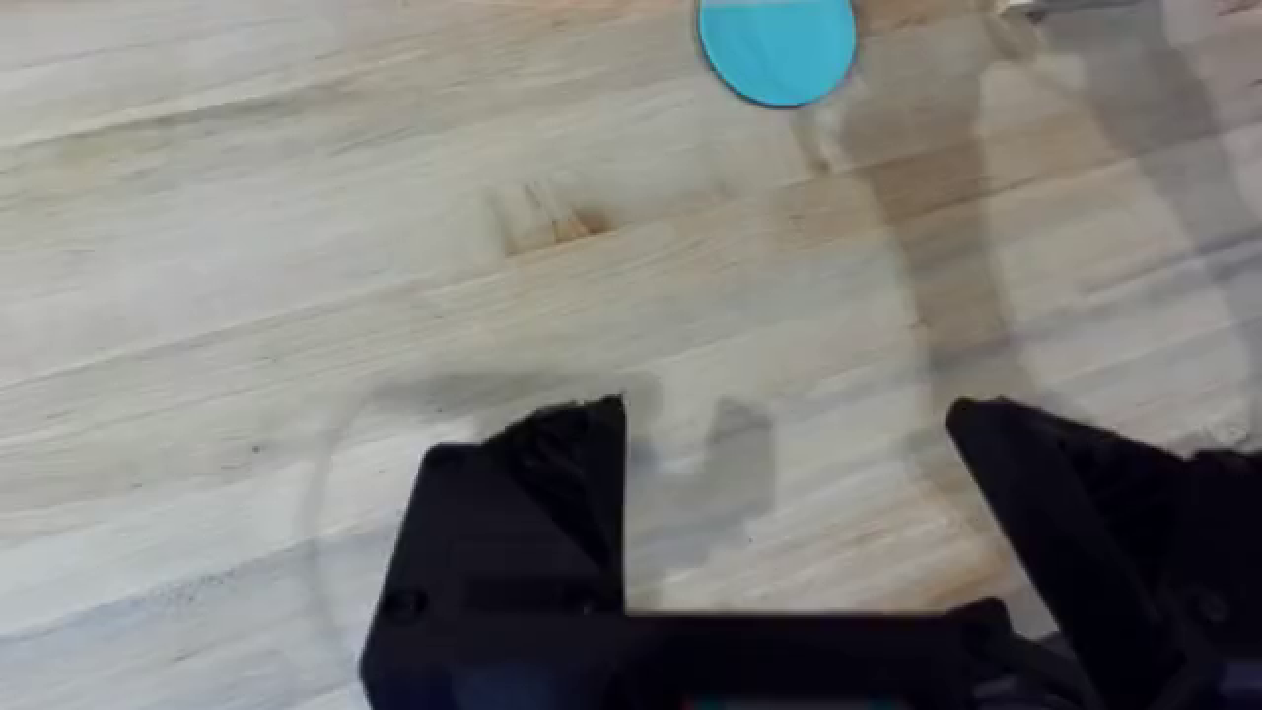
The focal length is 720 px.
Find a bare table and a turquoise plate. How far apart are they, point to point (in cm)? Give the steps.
Bare table: at (296, 257), depth ≈ 44.9 cm
Turquoise plate: at (777, 46), depth ≈ 50.7 cm
Offset in the image plane ≈ 35.0 cm
Depth offset = 50.7 − 44.9 = 5.8 cm
Straight-line distance = √(offset in the image plane² + depth offset²) = √(35.0² + 5.8²) = 35.5 cm
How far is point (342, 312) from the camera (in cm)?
45.0
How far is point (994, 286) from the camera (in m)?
0.525
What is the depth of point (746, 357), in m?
0.490
